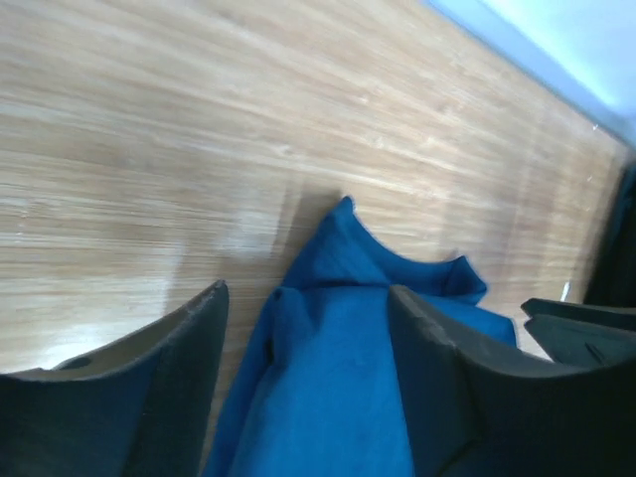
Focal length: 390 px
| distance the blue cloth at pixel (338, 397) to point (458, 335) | 12.1 centimetres |
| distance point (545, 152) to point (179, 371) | 37.4 centimetres |
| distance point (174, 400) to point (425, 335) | 6.3 centimetres |
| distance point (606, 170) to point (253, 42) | 46.4 centimetres |
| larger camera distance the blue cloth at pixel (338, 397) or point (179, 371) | The blue cloth at pixel (338, 397) |
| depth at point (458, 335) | 9.1 centimetres |
